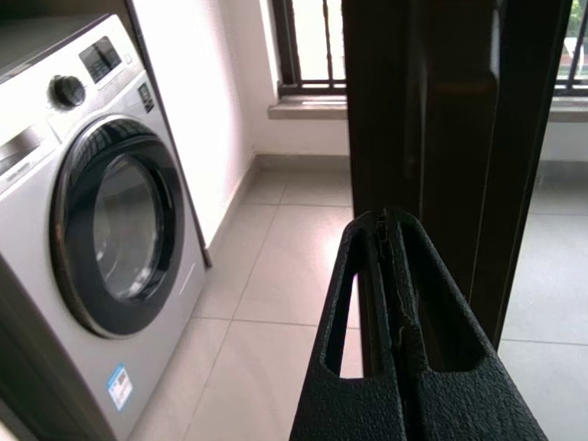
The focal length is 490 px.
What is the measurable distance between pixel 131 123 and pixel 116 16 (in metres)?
0.236

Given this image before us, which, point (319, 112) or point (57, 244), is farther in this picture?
point (319, 112)

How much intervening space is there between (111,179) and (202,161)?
51.5cm

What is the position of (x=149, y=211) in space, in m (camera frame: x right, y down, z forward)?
(-0.335, -0.020, 1.186)

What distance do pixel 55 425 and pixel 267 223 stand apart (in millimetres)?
903

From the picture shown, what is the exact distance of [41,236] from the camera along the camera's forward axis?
86.9cm

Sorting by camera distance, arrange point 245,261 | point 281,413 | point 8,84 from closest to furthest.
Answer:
point 8,84
point 281,413
point 245,261

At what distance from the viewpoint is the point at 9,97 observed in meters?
0.832

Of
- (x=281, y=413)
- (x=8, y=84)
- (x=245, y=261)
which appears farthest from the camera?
(x=245, y=261)

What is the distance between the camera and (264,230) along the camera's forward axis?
1727 mm

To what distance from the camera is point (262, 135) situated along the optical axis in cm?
187.6

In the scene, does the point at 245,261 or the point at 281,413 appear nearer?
the point at 281,413

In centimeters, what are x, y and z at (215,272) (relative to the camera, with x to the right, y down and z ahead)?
(-24.9, 17.0, 160.4)

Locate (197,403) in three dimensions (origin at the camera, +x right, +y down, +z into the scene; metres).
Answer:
(-0.244, 0.466, 1.257)

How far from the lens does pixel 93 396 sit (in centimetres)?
101.5

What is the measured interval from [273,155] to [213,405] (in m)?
1.001

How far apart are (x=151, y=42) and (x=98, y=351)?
0.748 meters

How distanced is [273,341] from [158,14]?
0.907m

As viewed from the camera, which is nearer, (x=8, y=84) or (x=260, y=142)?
(x=8, y=84)

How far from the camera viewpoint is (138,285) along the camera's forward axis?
1.159 m

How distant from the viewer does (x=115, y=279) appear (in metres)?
1.062

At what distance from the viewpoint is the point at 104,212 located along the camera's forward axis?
1.020m

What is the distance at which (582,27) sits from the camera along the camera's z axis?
163.7cm
